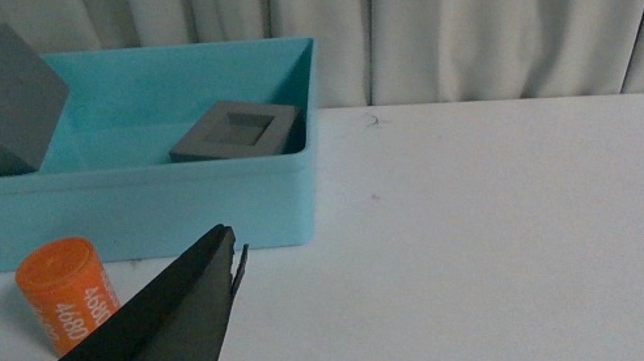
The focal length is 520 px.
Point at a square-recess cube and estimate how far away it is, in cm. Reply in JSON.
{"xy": [237, 128], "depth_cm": 48.8}
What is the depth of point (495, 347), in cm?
36.8
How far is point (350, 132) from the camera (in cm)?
61.0
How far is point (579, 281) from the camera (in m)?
0.416
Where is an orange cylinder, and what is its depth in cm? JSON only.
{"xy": [62, 279], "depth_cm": 32.3}
